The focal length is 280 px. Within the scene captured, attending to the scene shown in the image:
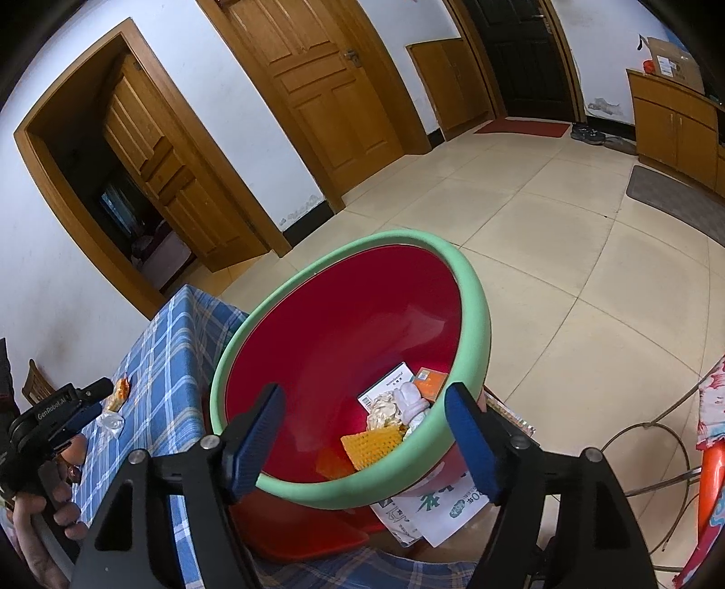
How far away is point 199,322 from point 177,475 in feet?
1.232

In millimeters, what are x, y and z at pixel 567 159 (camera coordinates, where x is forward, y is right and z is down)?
(1088, 1178, -894)

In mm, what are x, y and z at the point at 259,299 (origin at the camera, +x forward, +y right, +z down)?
(1455, -567, -83)

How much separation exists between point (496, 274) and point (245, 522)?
92.8 centimetres

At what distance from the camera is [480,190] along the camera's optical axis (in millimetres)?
1219

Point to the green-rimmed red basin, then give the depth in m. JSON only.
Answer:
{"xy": [471, 290], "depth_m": 0.158}

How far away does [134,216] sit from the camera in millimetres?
2620

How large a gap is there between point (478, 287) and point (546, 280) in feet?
2.548

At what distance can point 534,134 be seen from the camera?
143.4 cm

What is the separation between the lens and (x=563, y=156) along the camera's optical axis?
112.2cm

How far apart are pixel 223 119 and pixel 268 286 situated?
101.0 cm

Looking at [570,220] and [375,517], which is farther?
[570,220]

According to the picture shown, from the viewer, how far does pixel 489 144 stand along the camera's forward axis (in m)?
1.565

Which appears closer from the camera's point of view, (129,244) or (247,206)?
(247,206)

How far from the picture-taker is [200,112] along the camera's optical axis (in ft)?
3.232

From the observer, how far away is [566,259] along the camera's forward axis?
0.744m

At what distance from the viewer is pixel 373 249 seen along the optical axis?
27.3 cm

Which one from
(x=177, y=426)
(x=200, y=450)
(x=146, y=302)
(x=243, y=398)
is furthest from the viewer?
(x=146, y=302)
